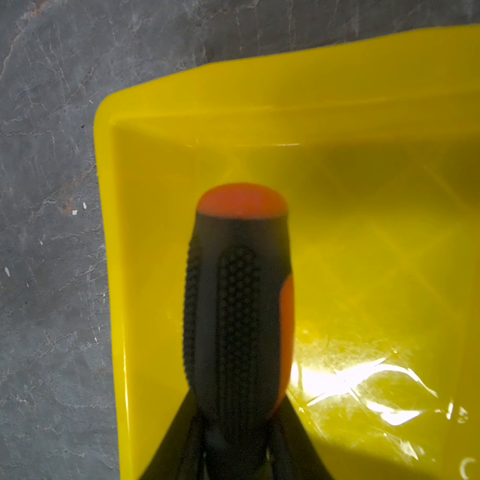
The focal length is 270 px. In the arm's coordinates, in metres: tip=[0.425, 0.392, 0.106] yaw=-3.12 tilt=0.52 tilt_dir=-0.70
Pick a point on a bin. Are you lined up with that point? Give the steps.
Bin: pixel (389, 249)
Going straight down, the gripper lands at: (291, 302)
Offset right in the image ≈ 0.053 m
Offset up in the image ≈ 0.037 m
Image right, in the arm's axes = (cos(yaw), sin(yaw)) = (cos(-3.12), sin(-3.12)) = (-1.000, -0.022)
Image up, in the arm's axes = (-sin(yaw), cos(yaw)) = (0.022, -1.000)
Move = offset right * image right + offset up * image up = 0.053 * (-1.000, -0.022) + 0.037 * (0.022, -1.000) = (-0.052, -0.038) m
Goal = tip + move = (0.425, 0.392) + (-0.052, -0.038) = (0.373, 0.354) m
Distance to move = sqrt((-0.052)^2 + (-0.038)^2) = 0.064 m
Lined up (within 0.02 m)? 0.064 >= 0.02, so no
